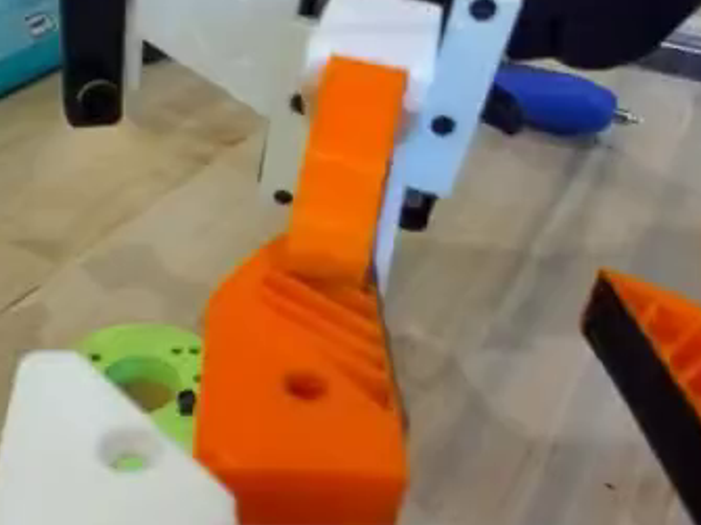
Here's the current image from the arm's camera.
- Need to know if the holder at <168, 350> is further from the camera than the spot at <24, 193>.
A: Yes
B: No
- B
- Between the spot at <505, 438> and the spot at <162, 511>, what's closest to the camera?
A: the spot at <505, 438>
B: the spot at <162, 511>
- B
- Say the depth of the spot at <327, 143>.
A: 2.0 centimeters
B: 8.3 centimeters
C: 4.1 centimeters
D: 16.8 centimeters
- D
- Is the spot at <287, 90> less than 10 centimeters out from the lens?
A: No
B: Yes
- A
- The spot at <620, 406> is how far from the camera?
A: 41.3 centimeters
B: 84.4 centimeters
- A
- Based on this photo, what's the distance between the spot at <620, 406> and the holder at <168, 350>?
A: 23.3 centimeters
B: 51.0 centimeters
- A
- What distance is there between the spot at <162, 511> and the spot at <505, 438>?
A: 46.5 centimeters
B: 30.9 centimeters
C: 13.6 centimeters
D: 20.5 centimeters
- B
